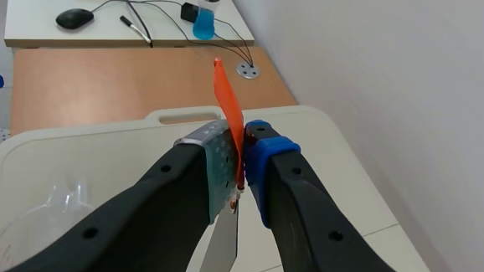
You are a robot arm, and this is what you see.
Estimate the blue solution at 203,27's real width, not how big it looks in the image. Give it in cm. Around 6.1 cm, I'd say.
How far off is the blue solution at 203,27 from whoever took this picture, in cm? Depth: 101.8 cm.
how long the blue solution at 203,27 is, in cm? Roughly 9.3 cm.
